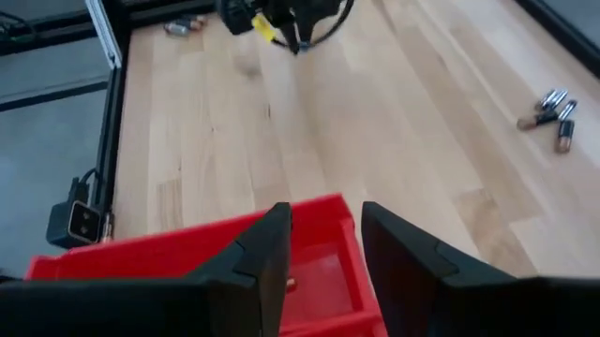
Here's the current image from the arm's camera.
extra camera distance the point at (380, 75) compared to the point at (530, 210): 13 centimetres.
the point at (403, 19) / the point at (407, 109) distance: 22 centimetres.
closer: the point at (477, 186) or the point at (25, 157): The point at (477, 186).
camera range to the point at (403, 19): 55 centimetres.
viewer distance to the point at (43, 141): 160 centimetres.
